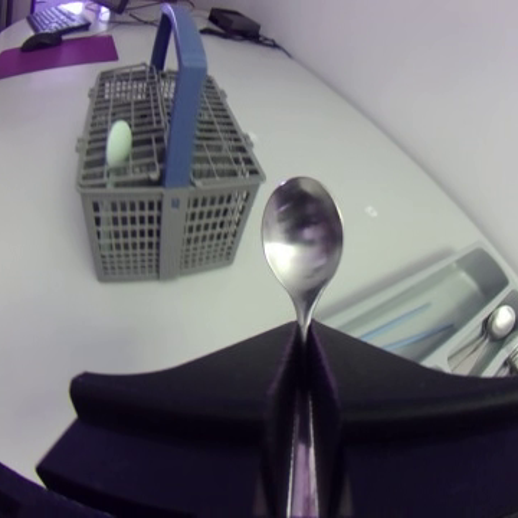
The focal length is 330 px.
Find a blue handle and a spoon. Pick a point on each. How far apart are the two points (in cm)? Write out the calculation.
Blue handle: pixel (179, 22), depth ≈ 18.7 cm
Spoon: pixel (302, 225), depth ≈ 10.6 cm
Difference in the image plane ≈ 18.2 cm
Depth difference = 18.7 − 10.6 = 8.1 cm
Straight-line distance = √(difference in the image plane² + depth difference²) = √(18.2² + 8.1²) = 19.9 cm
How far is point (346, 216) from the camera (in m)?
0.467
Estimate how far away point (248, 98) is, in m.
0.625
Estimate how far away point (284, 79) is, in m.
0.779
